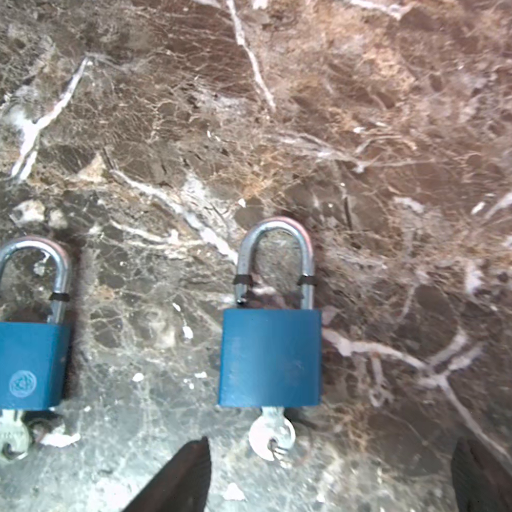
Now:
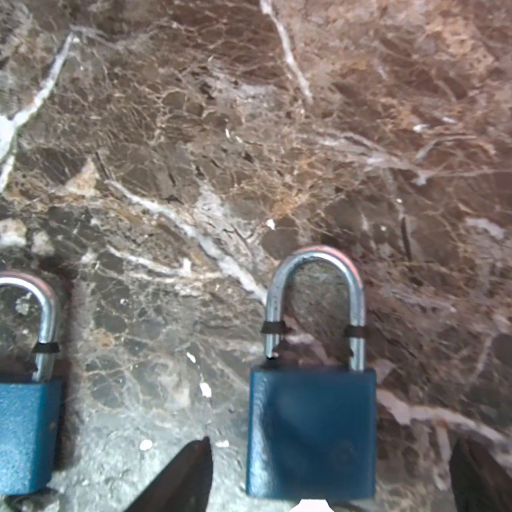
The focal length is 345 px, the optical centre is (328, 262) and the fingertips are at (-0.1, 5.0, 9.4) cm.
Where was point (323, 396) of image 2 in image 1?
[279, 327]
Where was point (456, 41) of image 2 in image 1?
[386, 66]
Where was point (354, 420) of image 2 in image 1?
[303, 345]
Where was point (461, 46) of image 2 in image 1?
[389, 70]
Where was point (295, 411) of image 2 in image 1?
[258, 338]
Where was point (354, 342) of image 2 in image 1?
[305, 288]
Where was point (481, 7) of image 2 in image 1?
[405, 41]
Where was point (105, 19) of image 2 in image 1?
[113, 48]
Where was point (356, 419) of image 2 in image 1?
[305, 344]
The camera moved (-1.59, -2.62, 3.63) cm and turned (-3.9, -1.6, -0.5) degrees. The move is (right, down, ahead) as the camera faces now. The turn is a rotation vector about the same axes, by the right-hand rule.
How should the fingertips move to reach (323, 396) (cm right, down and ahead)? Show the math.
In image 1: (279, 327)
Lens distortion: small
Corrected for the turn = (279, 327) rotated by (3.9, 1.6, 0.5) degrees = (289, 302)
Shift in y = 302 - 396 = -94 px
Pixels from centre = 302 - 262 = 40 px
Depth = (focal length × move down - pixels from centre × move ahead) / shift = (345 × (-2.62) - 40 × 3.63) / (-94) = (-903.9 - 145.2) / (-94) = -1049.1 / (-94) = 11.2 cm
Right of the camera ≈ -0.2 cm
Down from the camera ≈ 4.1 cm
From the fingertips = (right, down, depth) - fingertips = (-0.2, 4.1, 11.2) - (-0.1, 5.0, 9.4) = (-0.1, -0.9, 1.8) cm
Between the fingers? no
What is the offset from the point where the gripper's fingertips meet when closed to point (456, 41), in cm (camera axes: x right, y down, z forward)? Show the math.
In image 1: (386, 66)
Lens distortion: small
Corrected for the turn = (386, 66) rotated by (3.9, 1.6, 0.5) degrees = (401, 33)
Shift in x = 401 - 456 = -55 px
Pixels from centre = 401 - 328 = 73 px
Depth = (focal length × move right - pixels from centre × move ahead) / shift = (345 × (-1.59) - 73 × 3.63) / (-55) = (-548.55 - 264.99) / (-55) = -813.54 / (-55) = 14.8 cm
Right of the camera ≈ 5.5 cm
Down from the camera ≈ -8.9 cm
From the fingertips = (right, down, depth) - fingertips = (5.5, -8.9, 14.8) - (-0.1, 5.0, 9.4) = (5.6, -13.9, 5.4) cm
Between the fingers? no
